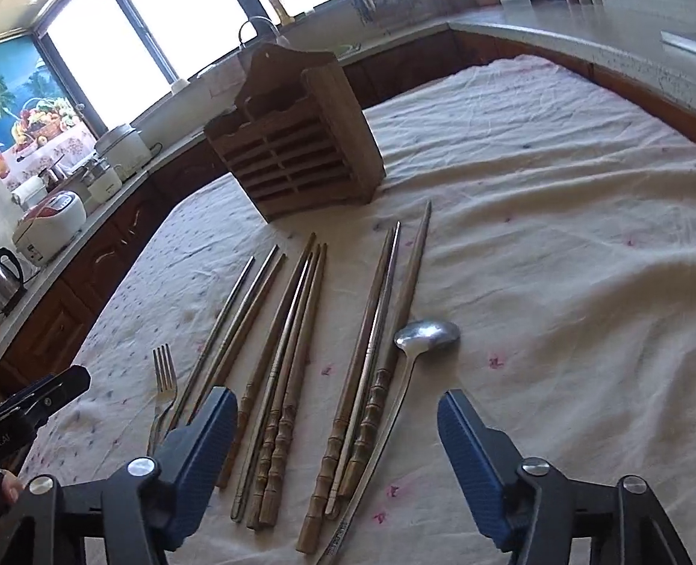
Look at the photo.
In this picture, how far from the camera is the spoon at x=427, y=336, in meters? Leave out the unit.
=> 0.190
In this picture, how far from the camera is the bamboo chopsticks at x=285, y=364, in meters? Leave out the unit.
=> 0.226
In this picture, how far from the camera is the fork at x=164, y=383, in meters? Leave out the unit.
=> 0.276
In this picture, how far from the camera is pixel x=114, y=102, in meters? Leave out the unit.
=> 1.914
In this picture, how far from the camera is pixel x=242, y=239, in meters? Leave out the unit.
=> 0.420
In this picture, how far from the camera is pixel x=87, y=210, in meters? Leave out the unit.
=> 1.579
